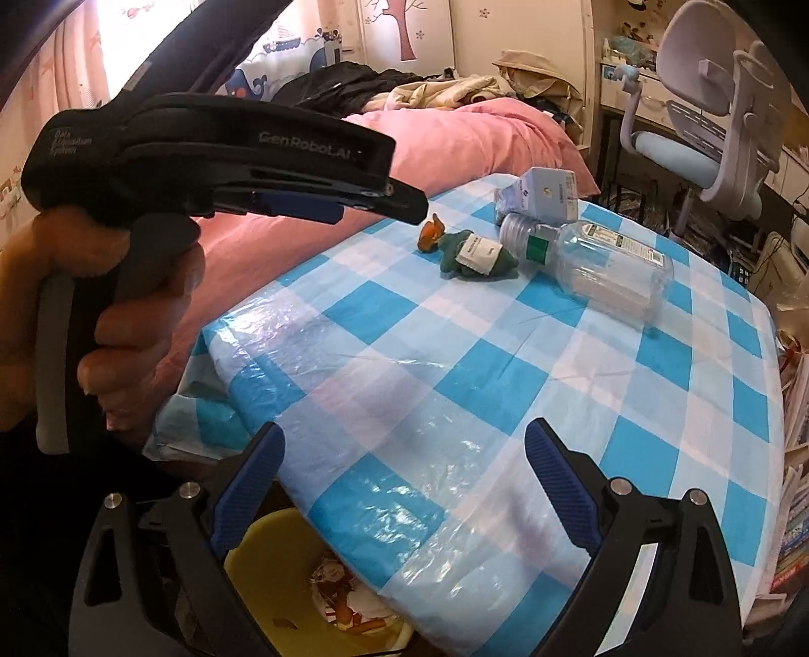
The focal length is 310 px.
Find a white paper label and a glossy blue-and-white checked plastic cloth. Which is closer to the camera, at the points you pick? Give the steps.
White paper label: pixel (479, 251), depth ≈ 25.3 cm
Glossy blue-and-white checked plastic cloth: pixel (403, 382), depth ≈ 19.4 cm
Compare the depths: 19.4 < 25.3
Closer: glossy blue-and-white checked plastic cloth
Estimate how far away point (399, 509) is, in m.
0.14
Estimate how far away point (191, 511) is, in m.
0.06
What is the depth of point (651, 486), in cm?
12.4
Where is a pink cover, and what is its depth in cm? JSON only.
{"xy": [442, 149], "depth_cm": 42.8}
